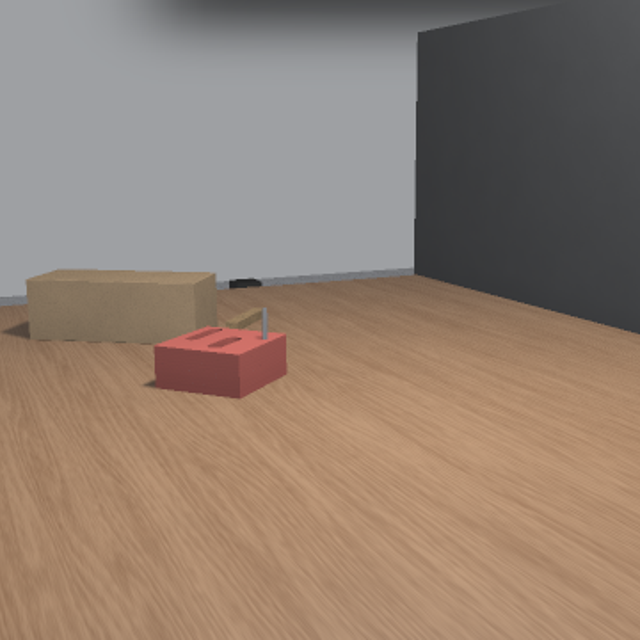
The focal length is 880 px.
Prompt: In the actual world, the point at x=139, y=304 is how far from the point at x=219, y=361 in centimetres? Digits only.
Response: 31.5

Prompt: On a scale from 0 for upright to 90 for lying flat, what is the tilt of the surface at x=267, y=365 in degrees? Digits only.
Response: 0

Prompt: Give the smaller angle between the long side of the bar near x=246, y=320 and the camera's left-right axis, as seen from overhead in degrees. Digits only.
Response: 73

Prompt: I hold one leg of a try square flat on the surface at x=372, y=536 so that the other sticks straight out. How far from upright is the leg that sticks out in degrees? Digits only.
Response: 0

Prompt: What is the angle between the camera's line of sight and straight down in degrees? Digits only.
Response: 78

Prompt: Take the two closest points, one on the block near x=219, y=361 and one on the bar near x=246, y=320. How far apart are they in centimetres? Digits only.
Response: 21.1

